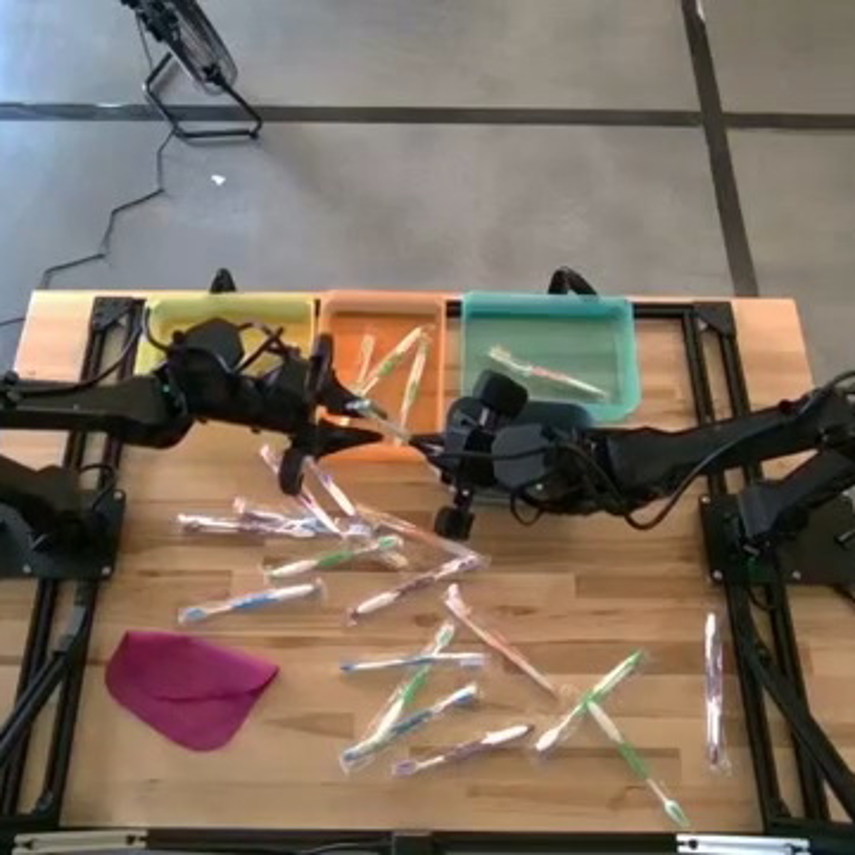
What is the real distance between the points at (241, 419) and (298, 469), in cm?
9.7
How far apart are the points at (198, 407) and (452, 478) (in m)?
0.287
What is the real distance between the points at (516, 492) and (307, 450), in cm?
22.6
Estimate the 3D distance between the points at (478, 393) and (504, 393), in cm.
2.8
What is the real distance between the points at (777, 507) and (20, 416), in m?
0.826
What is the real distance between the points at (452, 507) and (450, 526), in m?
0.020
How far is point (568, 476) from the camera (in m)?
0.716
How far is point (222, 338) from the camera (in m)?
0.755
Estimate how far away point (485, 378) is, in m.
0.816
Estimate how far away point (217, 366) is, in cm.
74.1
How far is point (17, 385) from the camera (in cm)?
72.1
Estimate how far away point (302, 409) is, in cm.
83.3
